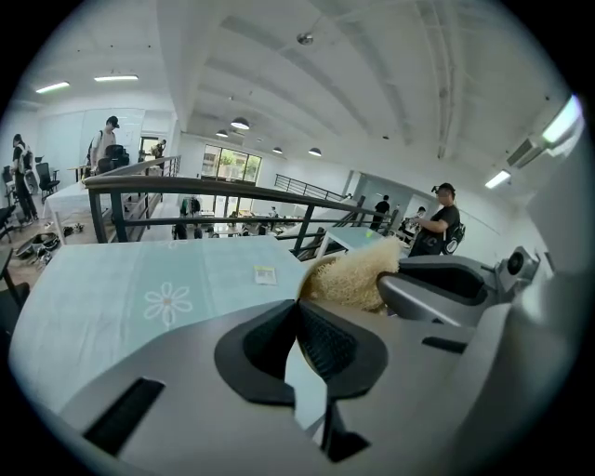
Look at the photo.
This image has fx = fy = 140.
### For this image, determine the depth of pixel 410,172. Give it in meters. Roughly is fine. Reply in plain English.
The camera is 3.8 m from pixel 410,172.

### distance camera pixel 370,134
Give it in meters. Roughly is fine. Reply in plain English.
About 4.0 m from the camera.

### How far is pixel 312,102 from where the picture was taken, in meters? Roughly is fine. Reply in plain English.
Pixel 312,102 sits about 3.3 m away.

### Need depth of pixel 390,141 from the camera. Give it in meters. Roughly is fine. Reply in plain English.
About 3.8 m from the camera.

### Is pixel 322,118 set back farther from the camera than pixel 357,297? True or false?
true

### Pixel 368,112: more than 1.4 m from the lens or not? True or false?
true

### Based on this photo, what's the distance between pixel 368,112 and pixel 357,297, in meters? Roughly is fine. Reply in plain English.
About 4.8 m.

### I want to know how far pixel 312,102 is from pixel 370,134. Give it in meters. Roughly is fine. Reply in plain English.
Somewhere around 2.3 m.

